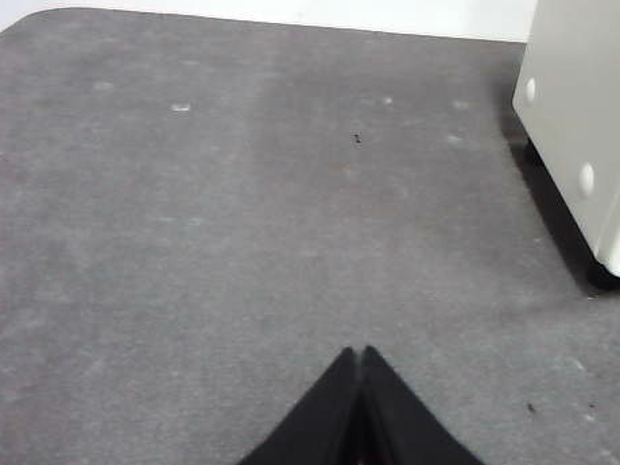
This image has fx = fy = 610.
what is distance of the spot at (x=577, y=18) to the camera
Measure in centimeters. around 34.4 cm
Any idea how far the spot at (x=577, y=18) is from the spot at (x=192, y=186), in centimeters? around 25.6 cm
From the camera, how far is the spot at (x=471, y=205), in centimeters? around 39.5 cm
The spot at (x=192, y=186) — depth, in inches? around 15.7 in
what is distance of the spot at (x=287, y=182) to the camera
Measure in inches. around 16.1 in
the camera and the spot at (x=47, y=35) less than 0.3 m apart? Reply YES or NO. NO
